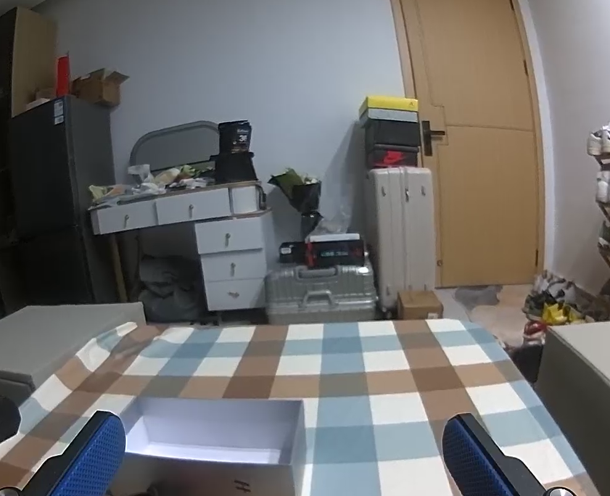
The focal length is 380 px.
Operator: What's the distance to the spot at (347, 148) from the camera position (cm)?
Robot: 218.8
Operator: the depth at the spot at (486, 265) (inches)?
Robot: 88.5
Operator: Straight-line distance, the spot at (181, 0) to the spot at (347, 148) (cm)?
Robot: 151.8
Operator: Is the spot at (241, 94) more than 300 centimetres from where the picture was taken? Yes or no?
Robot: no
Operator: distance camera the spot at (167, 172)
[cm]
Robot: 195.2
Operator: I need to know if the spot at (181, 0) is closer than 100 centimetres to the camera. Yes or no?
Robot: no
